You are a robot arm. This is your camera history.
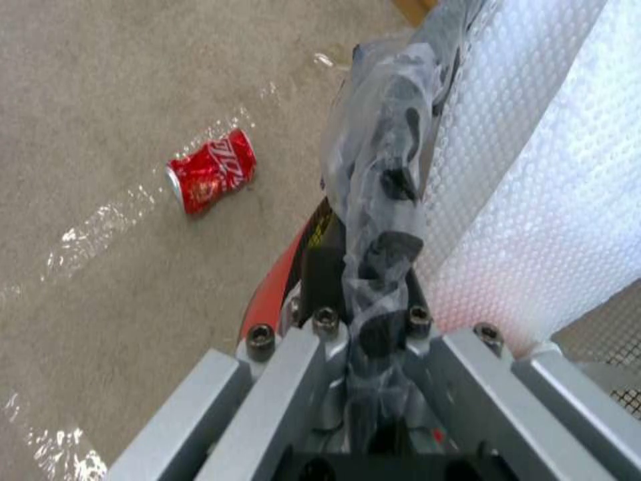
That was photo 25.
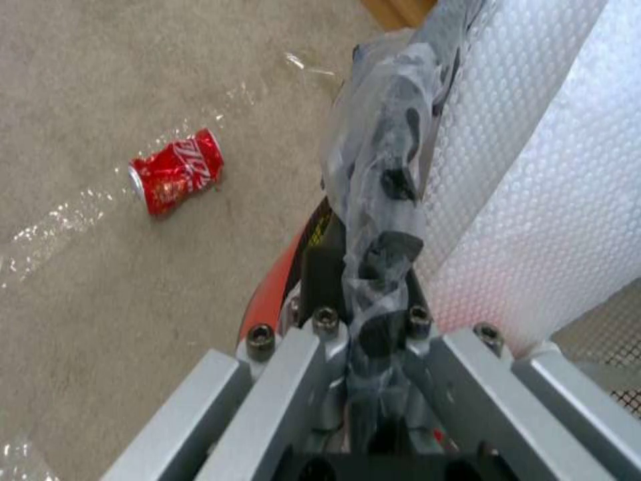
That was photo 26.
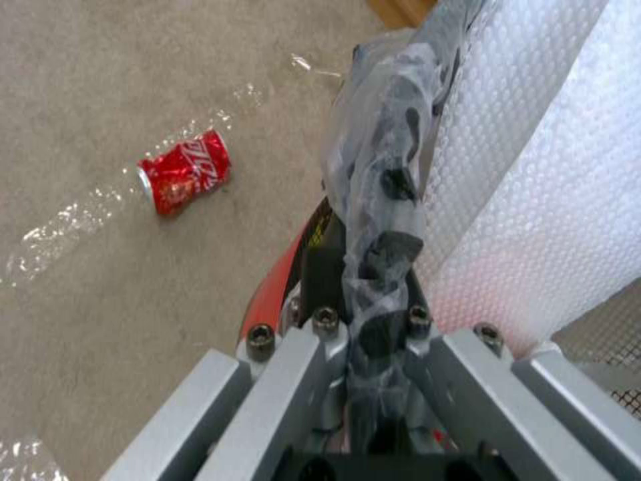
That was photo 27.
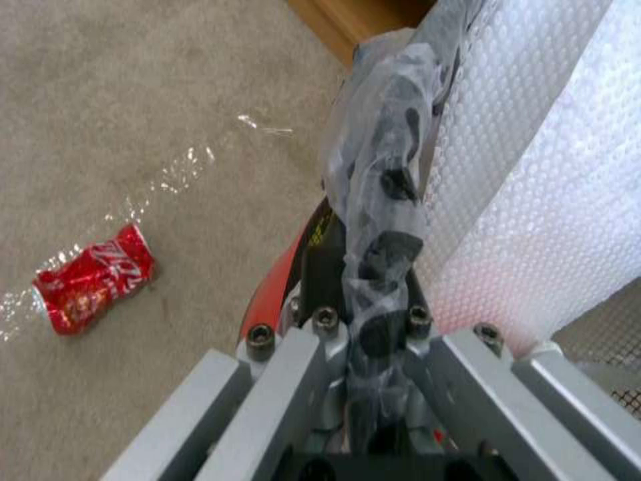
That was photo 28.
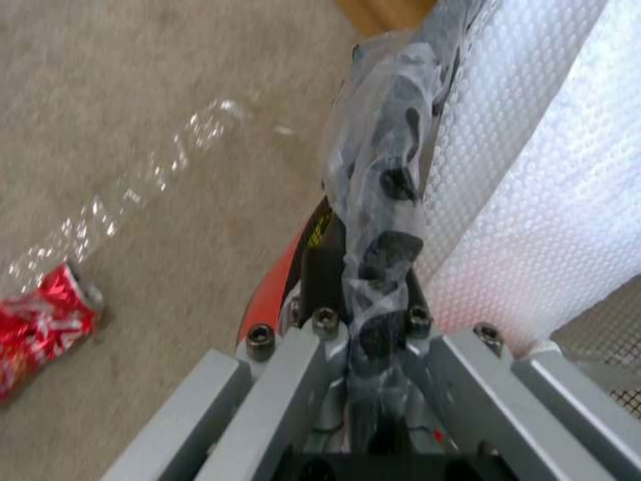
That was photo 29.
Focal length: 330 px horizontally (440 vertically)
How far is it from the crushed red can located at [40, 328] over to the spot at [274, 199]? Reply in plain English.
The distance is about 27.7 cm.
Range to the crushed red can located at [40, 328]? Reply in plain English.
Its depth is about 32.1 cm.
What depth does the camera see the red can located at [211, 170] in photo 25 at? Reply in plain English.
That's 48.0 cm.
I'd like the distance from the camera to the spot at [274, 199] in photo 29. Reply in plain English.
Its depth is about 46.1 cm.
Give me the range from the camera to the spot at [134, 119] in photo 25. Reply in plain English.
It's about 50.6 cm away.
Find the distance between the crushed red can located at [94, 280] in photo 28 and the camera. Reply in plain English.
The crushed red can located at [94, 280] in photo 28 sits about 40.2 cm away.
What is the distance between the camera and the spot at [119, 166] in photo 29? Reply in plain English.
It's about 40.6 cm away.
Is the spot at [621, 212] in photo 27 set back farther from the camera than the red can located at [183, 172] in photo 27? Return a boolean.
False
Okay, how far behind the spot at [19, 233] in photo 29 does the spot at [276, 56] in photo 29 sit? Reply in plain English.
Roughly 16.9 cm.
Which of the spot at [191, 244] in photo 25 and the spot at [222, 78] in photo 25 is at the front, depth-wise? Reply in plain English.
The spot at [191, 244] in photo 25 is nearer the lens.
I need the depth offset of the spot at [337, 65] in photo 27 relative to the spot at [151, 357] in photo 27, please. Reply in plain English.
The spot at [337, 65] in photo 27 is 28.3 cm farther back.
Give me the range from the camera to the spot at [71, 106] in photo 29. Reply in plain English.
Its depth is about 40.7 cm.
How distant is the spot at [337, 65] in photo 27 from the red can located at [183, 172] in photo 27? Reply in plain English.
That's roughly 38.8 cm.
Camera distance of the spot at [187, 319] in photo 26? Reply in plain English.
Around 44.6 cm.
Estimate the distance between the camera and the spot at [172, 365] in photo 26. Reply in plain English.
Estimated at 42.4 cm.
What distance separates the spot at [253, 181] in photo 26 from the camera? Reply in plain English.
About 54.7 cm.
